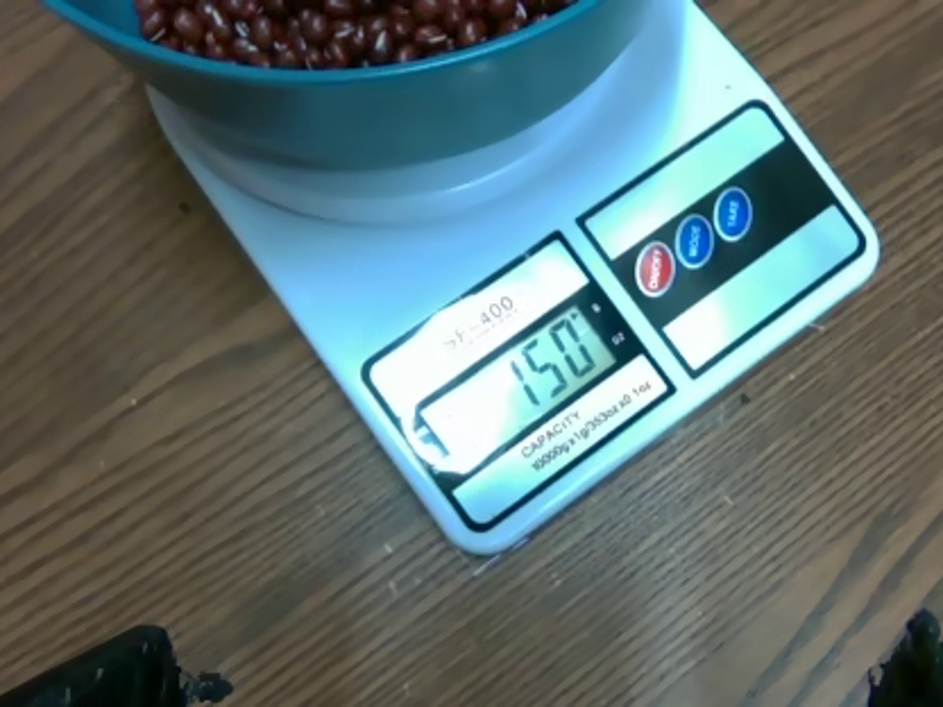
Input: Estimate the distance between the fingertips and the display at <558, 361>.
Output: 4.6 inches
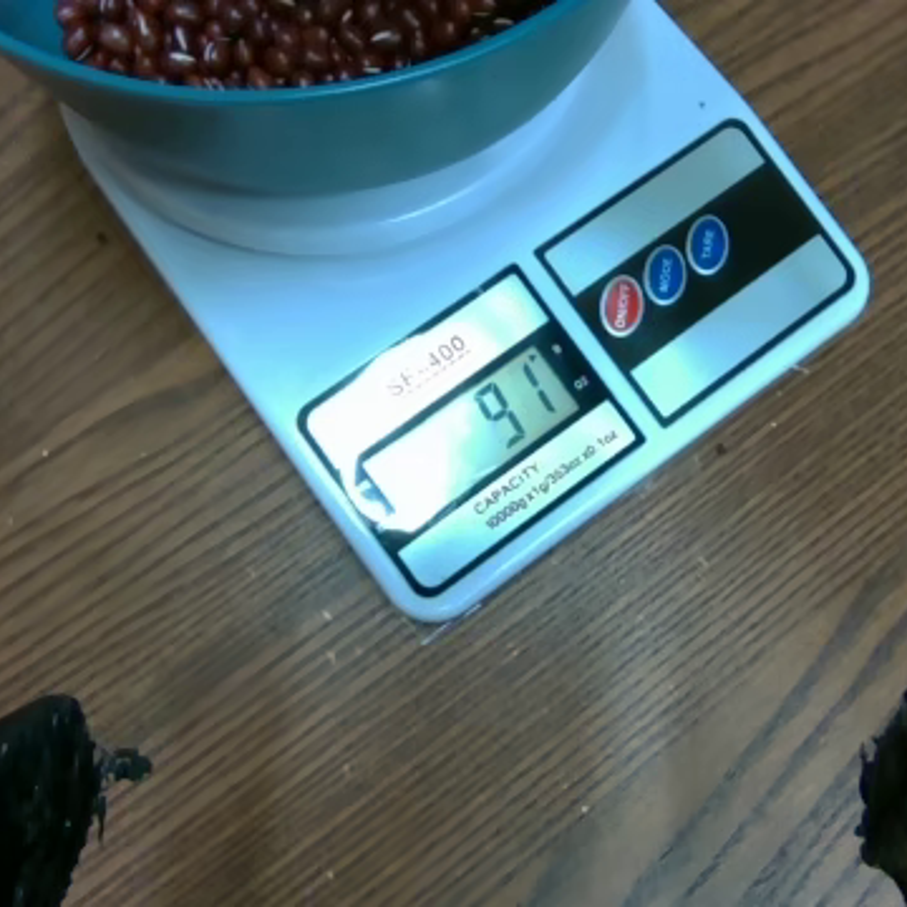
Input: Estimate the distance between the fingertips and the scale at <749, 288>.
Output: 6.1 inches
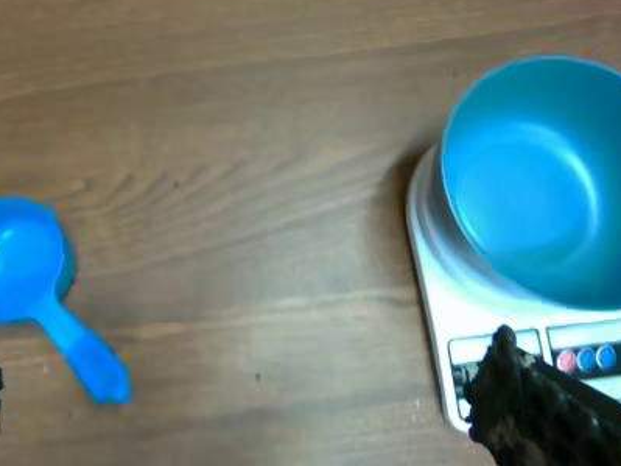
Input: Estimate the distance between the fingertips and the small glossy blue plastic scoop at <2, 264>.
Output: 13.6 inches
